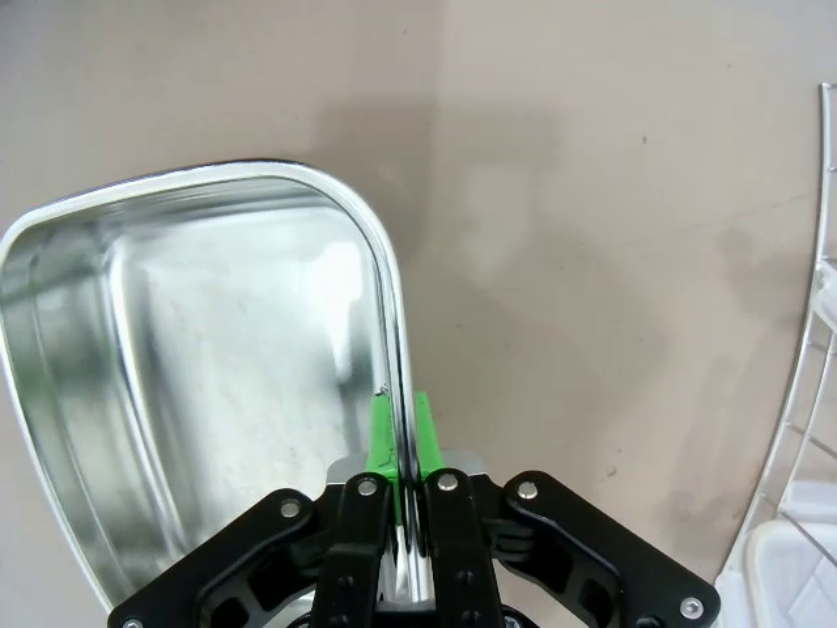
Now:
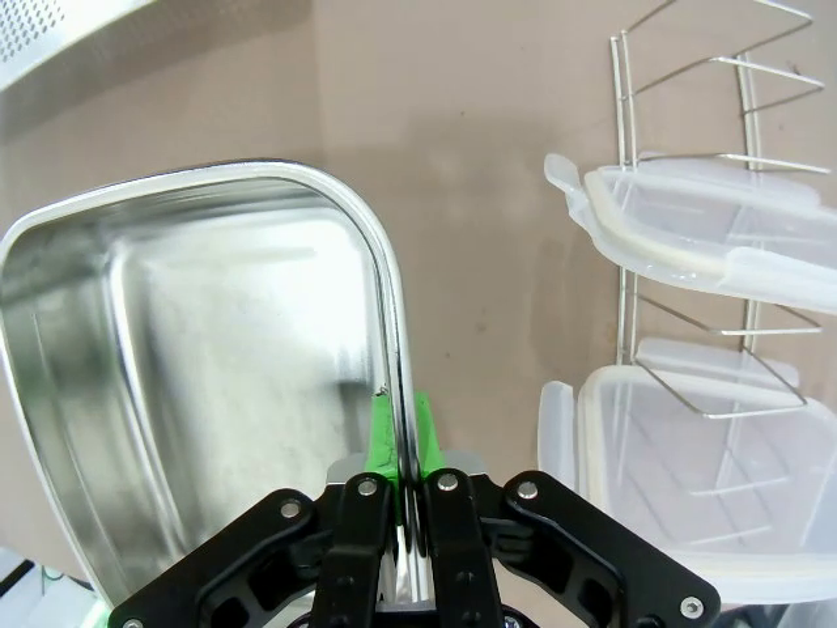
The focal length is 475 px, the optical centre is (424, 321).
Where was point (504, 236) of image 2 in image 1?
[669, 340]
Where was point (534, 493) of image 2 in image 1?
on the gripper
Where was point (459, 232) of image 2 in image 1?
[609, 328]
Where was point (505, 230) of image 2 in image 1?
[672, 332]
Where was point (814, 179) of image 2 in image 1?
out of view
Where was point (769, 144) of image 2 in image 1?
out of view
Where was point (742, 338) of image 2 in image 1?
out of view
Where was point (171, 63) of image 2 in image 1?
out of view
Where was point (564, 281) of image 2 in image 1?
[726, 408]
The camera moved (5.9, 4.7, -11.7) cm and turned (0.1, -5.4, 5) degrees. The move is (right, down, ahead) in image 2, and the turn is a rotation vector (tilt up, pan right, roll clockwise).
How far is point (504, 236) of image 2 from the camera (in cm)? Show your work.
Same point in image 1: (669, 340)
Lens distortion: too large to triangulate
Depth by eye ≈ 26.6 cm
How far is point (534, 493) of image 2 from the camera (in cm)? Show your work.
Same point in image 1: it moves with the camera, so can't triangulate
Depth by eye ≈ 9.8 cm
